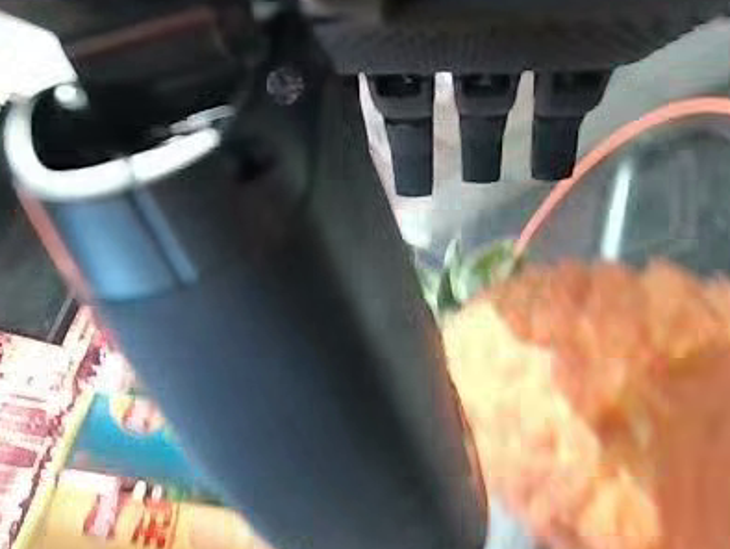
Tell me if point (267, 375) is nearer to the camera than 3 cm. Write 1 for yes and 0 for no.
0

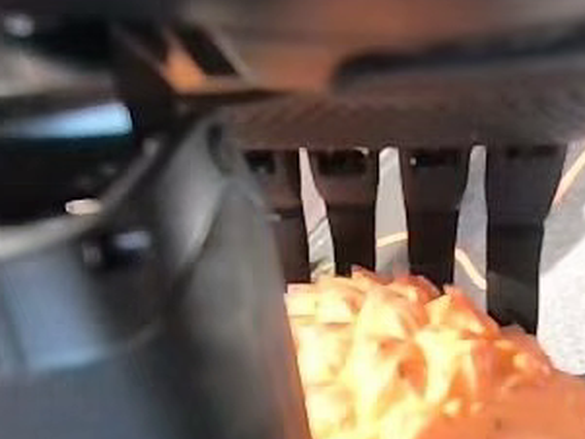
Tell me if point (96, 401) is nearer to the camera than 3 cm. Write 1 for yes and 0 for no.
0

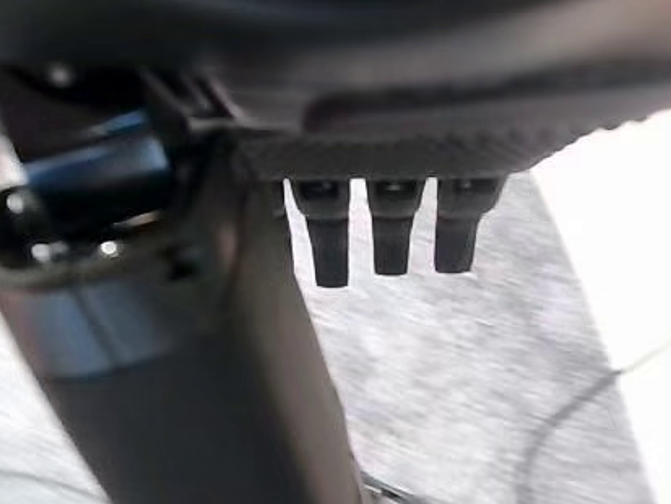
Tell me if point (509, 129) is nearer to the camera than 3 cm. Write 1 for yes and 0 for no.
0

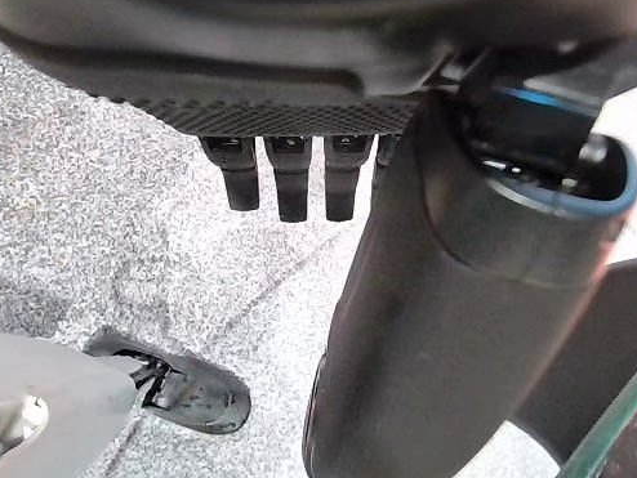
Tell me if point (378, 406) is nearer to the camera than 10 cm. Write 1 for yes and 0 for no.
1

